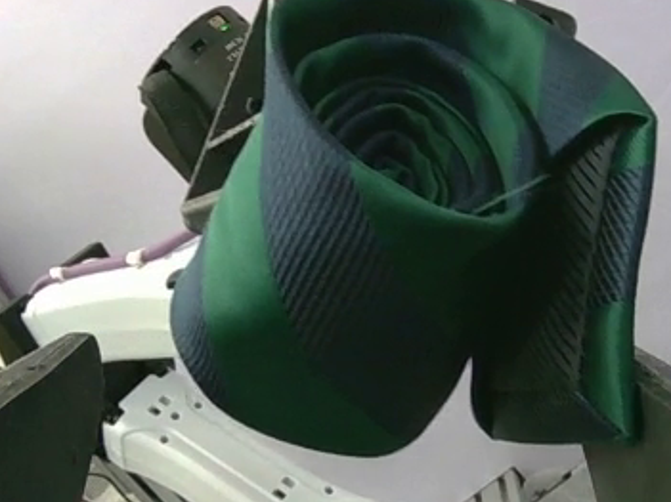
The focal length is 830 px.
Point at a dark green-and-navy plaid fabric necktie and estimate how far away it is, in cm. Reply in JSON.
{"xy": [423, 235], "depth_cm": 12.3}
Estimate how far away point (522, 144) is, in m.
0.150
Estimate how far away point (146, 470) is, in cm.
55.5
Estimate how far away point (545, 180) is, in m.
0.142
